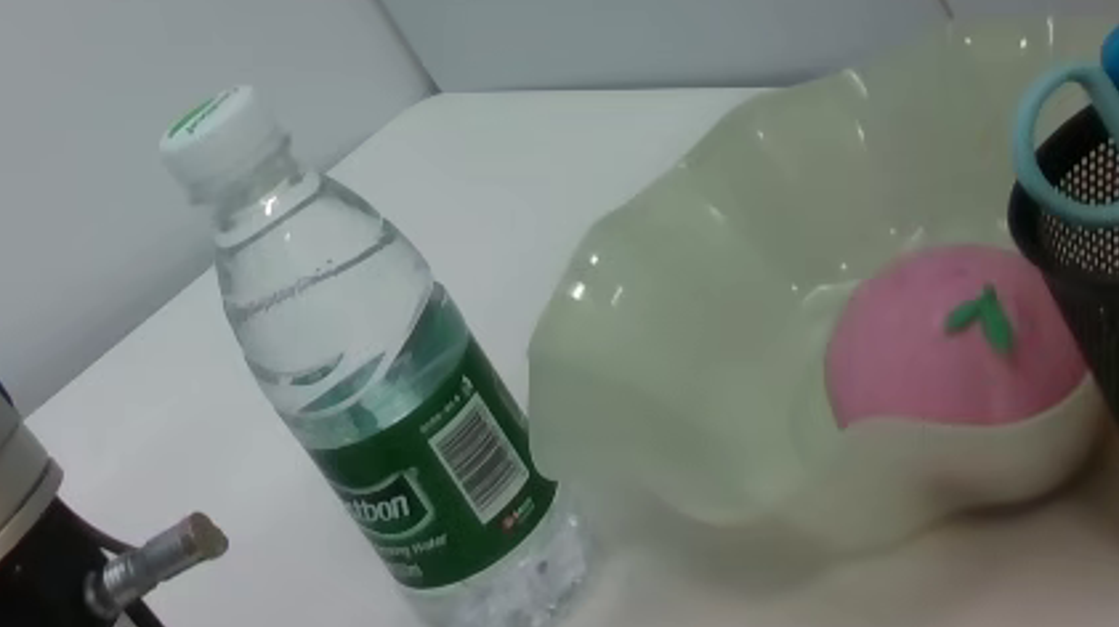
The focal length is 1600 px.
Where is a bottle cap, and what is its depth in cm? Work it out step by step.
Position in the image: (229, 134)
Edge pixels: (175, 173), (265, 107)
Apparent span = √((265 - 175)² + (173 - 107)²) = 112 px
True span ≈ 3.0 cm
Distance from the camera = focal length × true span / apparent span = 1600 × 3.0 / 112 = 42.9 cm
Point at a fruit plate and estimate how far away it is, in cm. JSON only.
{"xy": [679, 346], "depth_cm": 51.6}
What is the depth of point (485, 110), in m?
0.903
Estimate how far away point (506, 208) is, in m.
0.764
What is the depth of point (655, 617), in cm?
45.0
